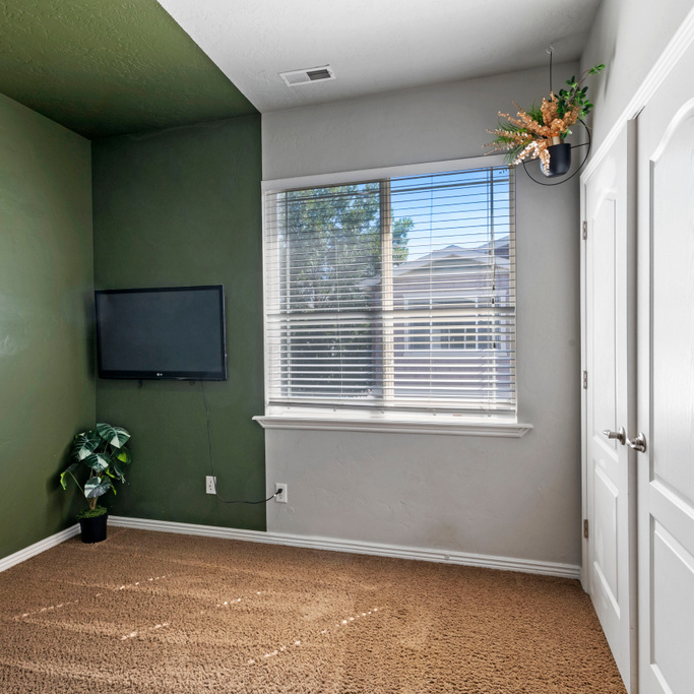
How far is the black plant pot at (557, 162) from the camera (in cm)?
239.3
